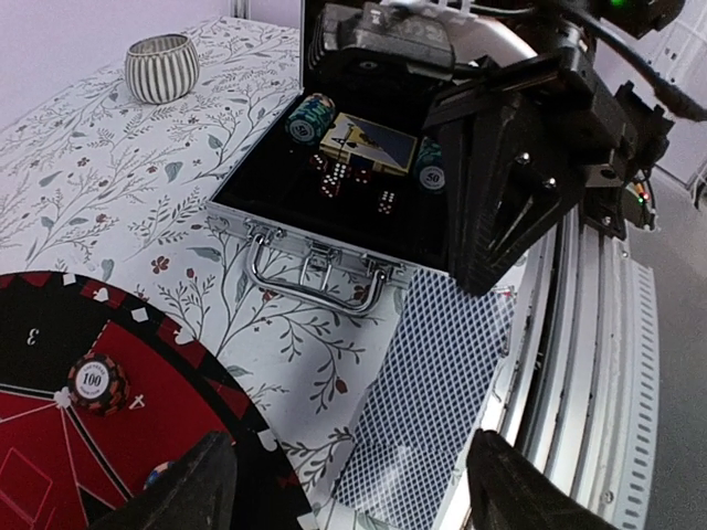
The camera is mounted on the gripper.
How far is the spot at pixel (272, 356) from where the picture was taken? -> 25.0 cm
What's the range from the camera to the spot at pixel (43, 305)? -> 23.8 cm
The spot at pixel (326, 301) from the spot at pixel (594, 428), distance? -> 24.0 cm
